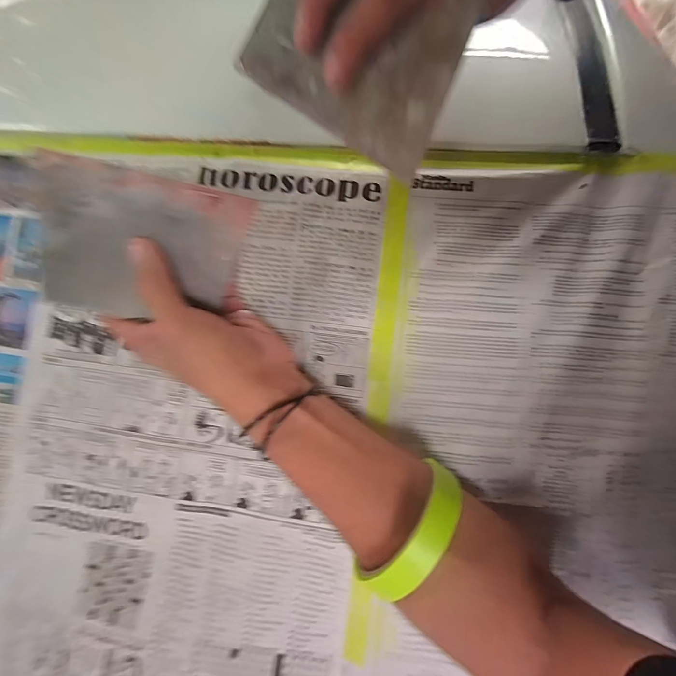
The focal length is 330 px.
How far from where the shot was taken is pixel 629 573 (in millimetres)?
253

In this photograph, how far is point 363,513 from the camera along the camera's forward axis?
204 mm

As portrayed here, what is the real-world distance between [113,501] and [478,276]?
363 millimetres

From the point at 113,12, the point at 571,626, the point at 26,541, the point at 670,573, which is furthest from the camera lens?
the point at 113,12

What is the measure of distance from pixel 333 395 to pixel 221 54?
3.606ft

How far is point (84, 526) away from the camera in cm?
28.2

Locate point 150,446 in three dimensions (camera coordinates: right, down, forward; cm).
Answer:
(-15.9, 9.2, 27.9)

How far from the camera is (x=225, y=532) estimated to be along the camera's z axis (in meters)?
0.274

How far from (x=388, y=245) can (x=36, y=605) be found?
0.428 m

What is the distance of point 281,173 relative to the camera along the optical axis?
290 mm

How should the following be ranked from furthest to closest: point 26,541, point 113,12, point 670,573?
point 113,12 → point 26,541 → point 670,573

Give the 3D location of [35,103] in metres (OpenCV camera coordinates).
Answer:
(-0.717, -0.555, 0.780)

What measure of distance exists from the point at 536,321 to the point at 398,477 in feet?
0.563

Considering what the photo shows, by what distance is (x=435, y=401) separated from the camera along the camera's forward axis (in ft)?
0.890

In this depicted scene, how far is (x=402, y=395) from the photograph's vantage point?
27.3cm

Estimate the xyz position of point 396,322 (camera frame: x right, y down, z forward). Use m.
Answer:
(0.050, -0.013, 0.279)

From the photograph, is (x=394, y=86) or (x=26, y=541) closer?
(x=394, y=86)

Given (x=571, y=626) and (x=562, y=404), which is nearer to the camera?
(x=571, y=626)

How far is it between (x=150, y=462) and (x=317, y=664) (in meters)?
0.212

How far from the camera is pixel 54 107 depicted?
804 mm

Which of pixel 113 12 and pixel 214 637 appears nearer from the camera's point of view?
pixel 214 637

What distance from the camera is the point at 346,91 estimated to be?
0.712 ft

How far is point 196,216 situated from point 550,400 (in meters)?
0.298
